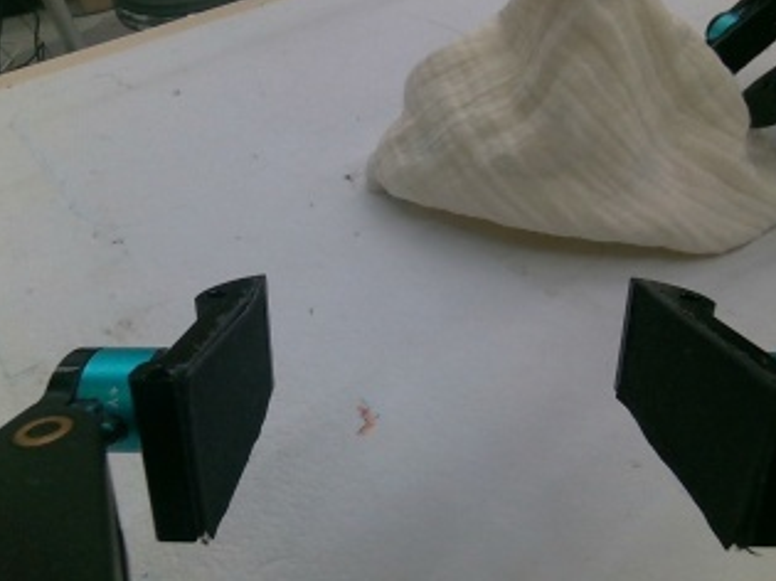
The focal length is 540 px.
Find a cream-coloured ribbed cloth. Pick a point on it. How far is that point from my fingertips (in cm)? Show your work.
Where the fingertips would meet: at (440, 321), depth ≈ 11.4 cm
Cream-coloured ribbed cloth: at (570, 131), depth ≈ 21.8 cm
Forward = object depth − fingertip depth = 21.8 − 11.4 = 10.4 cm
Right of the fingertips ≈ 6.2 cm
Down from the fingertips ≈ -7.1 cm
Straight-line distance = √(forward² + right² + down²) = √(10.4² + 6.2² + (-7.1)²) = 14.0 cm
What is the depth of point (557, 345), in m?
0.200
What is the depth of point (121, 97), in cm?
34.6
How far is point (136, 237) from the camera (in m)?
0.250
